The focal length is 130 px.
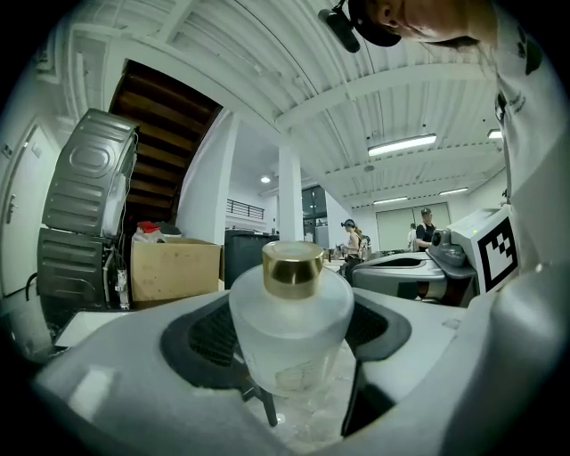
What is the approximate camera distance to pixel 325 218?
20.568ft

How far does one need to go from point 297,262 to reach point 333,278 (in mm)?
44

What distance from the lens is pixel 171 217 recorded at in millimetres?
2011

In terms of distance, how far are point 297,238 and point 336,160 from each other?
201.1 cm

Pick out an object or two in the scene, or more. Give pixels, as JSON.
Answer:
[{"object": "bottle", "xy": [290, 329]}]

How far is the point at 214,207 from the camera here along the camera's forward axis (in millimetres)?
1068

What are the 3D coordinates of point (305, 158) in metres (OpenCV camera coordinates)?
(0.337, -1.178, 2.205)

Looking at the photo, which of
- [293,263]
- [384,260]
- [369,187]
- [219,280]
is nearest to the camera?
[293,263]

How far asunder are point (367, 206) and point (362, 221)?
0.71 m

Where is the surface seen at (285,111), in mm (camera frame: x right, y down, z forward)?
(-18, -1532, 1481)

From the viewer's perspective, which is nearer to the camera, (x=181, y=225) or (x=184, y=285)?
(x=184, y=285)

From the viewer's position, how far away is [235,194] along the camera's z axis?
6621 mm

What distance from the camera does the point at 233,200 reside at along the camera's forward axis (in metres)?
6.50

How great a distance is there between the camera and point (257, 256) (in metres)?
1.48

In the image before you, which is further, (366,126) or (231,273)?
(366,126)

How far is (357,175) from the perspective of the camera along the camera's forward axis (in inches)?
113.57

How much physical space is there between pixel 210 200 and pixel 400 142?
2.47 meters

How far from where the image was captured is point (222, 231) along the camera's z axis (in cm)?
106.6
